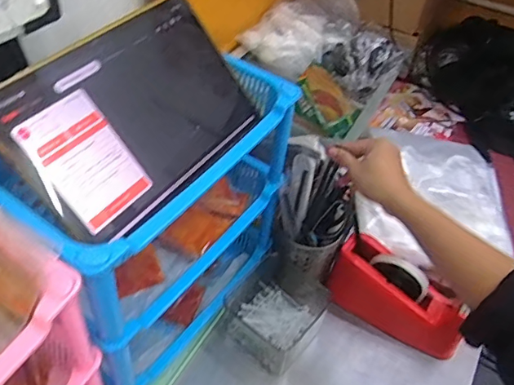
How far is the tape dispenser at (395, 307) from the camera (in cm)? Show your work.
Edges: (336, 259), (459, 341)
Physical size: about 21.3 cm
Apparent size = sqrt((459 - 336)^2 + (341 - 259)^2) = 148 px
Focal length: about 500 px
Depth = focal length * physical size / apparent size = 500 * 21.3 / 148 = 72.0 cm
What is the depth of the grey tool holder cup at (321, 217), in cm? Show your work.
Edges: (324, 139), (309, 278)
Physical size: about 19.6 cm
Apparent size = sqrt((324 - 309)^2 + (278 - 139)^2) = 140 px
Depth = focal length * physical size / apparent size = 500 * 19.6 / 140 = 70.0 cm
